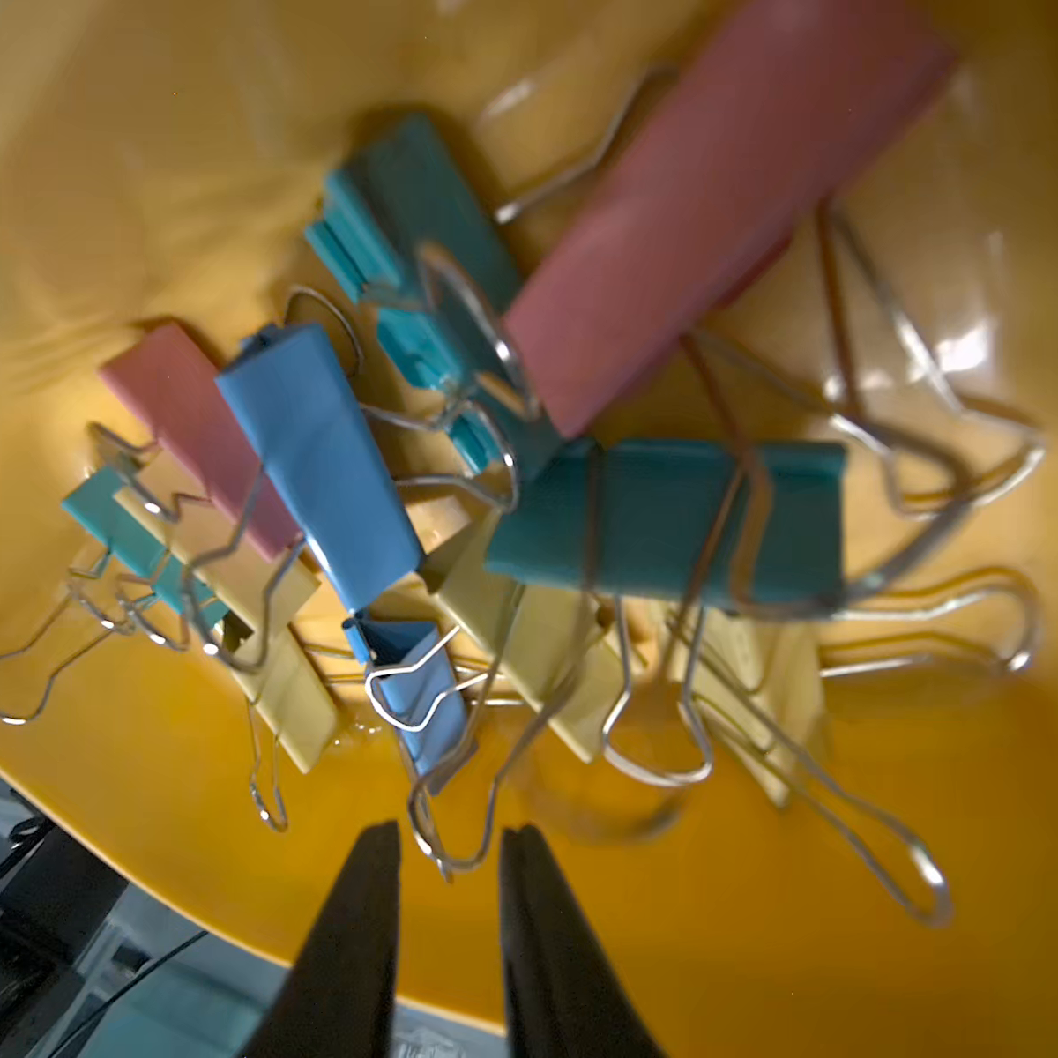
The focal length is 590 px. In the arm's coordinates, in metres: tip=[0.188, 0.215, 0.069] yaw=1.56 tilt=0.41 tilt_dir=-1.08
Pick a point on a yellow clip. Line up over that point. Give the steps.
Yellow clip: at (473, 592)
Where the gripper would land: (551, 599)
Error right in the image ~ -0.014 m
Error up in the image ~ 0.010 m
Image right, in the arm's axes = (cos(yaw), sin(yaw)) = (cos(1.56), sin(1.56)) = (0.011, 1.000)
Image up, in the arm's axes = (-sin(yaw), cos(yaw)) = (-1.000, 0.011)
Move = error right * image right + error up * image up = -0.014 * (0.011, 1.000) + 0.010 * (-1.000, 0.011) = (-0.010, -0.014) m
Target = tip + move = (0.188, 0.215) + (-0.010, -0.014) = (0.178, 0.201) m
Distance to move = sqrt((-0.010)**2 + (-0.014)**2) = 0.017 m
Lined up before the move (within 0.02 m)? 0.017 < 0.02, so yes
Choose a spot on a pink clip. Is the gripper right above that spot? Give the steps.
Pink clip: at (808, 82)
Where the gripper would land: (551, 599)
Error right in the image ~ 0.022 m
Error up in the image ~ 0.094 m
Image right, in the arm's axes = (cos(yaw), sin(yaw)) = (cos(1.56), sin(1.56)) = (0.011, 1.000)
Image up, in the arm's axes = (-sin(yaw), cos(yaw)) = (-1.000, 0.011)
Move = error right * image right + error up * image up = 0.022 * (0.011, 1.000) + 0.094 * (-1.000, 0.011) = (-0.094, 0.023) m
Target = tip + move = (0.188, 0.215) + (-0.094, 0.023) = (0.094, 0.238) m
Distance to move = sqrt((-0.094)**2 + 0.023**2) = 0.097 m
Lined up (within 0.02 m)? 0.097 >= 0.02, so no
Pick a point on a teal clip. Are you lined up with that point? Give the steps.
Teal clip: at (660, 479)
Where the gripper would land: (551, 599)
Error right in the image ~ 0.018 m
Error up in the image ~ 0.044 m
Image right, in the arm's axes = (cos(yaw), sin(yaw)) = (cos(1.56), sin(1.56)) = (0.011, 1.000)
Image up, in the arm's axes = (-sin(yaw), cos(yaw)) = (-1.000, 0.011)
Move = error right * image right + error up * image up = 0.018 * (0.011, 1.000) + 0.044 * (-1.000, 0.011) = (-0.044, 0.018) m
Target = tip + move = (0.188, 0.215) + (-0.044, 0.018) = (0.144, 0.233) m
Distance to move = sqrt((-0.044)**2 + 0.018**2) = 0.048 m
Lined up (within 0.02 m)? 0.048 >= 0.02, so no
